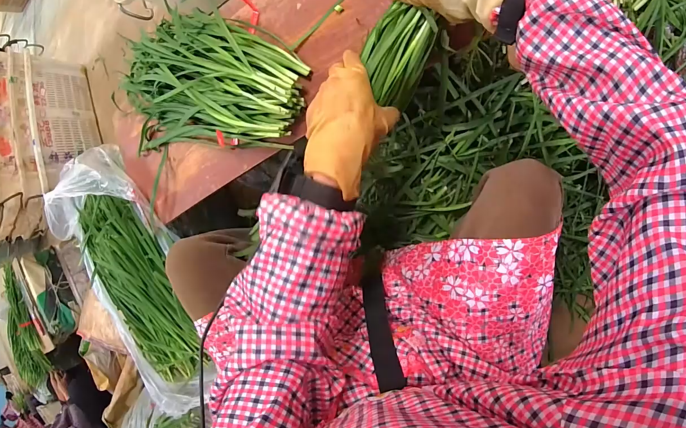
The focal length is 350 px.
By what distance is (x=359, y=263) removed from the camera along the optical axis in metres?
0.593

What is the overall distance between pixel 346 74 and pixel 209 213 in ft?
1.930

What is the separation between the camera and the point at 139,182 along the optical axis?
1.999 feet

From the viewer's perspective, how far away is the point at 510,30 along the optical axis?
24.5cm

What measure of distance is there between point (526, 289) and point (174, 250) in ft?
1.549

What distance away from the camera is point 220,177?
0.539 metres

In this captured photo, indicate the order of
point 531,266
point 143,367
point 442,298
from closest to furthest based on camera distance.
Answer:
point 531,266, point 442,298, point 143,367

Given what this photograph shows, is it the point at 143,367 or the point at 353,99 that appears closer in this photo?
the point at 353,99

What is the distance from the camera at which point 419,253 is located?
456mm

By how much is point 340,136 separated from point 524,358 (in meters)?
0.343

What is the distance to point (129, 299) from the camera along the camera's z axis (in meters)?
0.727

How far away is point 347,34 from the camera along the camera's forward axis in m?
0.422

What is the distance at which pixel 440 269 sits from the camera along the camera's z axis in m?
0.400

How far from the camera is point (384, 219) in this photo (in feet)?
2.017

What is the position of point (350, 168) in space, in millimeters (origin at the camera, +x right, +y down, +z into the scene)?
(7, -42, 316)

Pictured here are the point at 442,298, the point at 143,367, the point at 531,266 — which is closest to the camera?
the point at 531,266

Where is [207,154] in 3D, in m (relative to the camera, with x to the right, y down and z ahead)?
(-0.224, -0.094, 0.534)

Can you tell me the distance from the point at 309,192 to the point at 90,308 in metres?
1.230

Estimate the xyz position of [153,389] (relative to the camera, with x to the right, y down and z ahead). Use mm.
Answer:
(-432, 413, 632)

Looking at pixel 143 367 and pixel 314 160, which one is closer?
pixel 314 160

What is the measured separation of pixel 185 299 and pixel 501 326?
0.427 m

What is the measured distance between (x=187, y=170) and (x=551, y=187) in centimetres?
54.7
